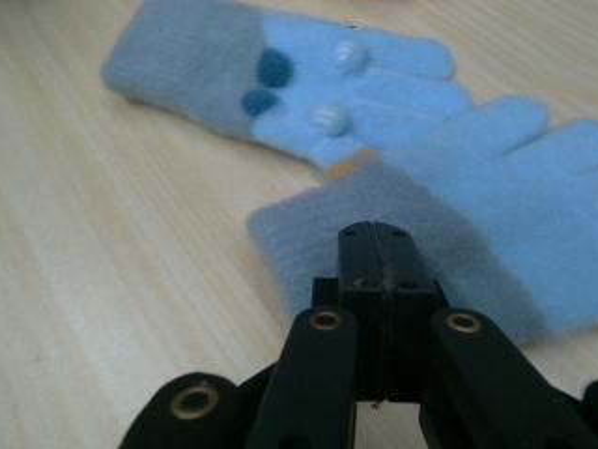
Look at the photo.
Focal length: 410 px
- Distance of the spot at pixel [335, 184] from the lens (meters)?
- 0.124 meters
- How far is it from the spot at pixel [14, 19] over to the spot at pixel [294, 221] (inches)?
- 7.3 inches
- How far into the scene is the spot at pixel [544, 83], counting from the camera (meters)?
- 0.151 meters
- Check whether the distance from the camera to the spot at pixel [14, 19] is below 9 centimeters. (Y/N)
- N
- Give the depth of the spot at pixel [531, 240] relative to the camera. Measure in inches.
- 4.1 inches
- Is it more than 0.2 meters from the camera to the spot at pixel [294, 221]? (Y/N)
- N
